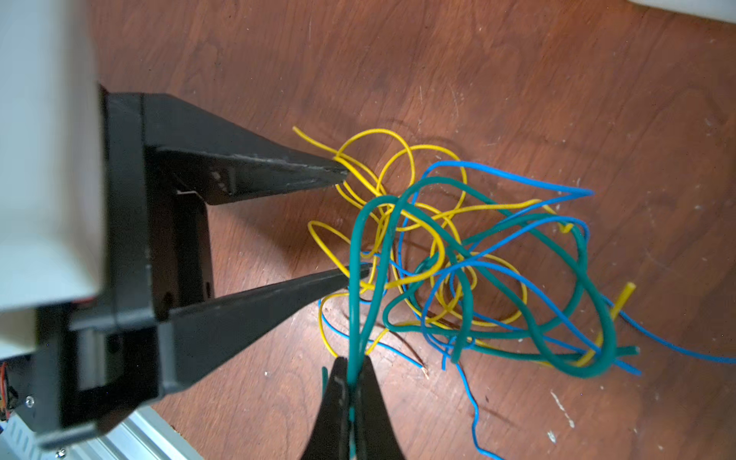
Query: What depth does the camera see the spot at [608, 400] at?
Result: 0.131 meters, roughly.
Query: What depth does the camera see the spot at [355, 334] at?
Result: 0.085 meters, roughly.
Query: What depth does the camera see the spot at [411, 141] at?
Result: 0.153 meters, roughly.
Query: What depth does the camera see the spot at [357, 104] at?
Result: 0.161 meters, roughly.
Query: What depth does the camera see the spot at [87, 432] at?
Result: 0.074 meters, roughly.
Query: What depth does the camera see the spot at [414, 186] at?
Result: 0.142 meters, roughly.
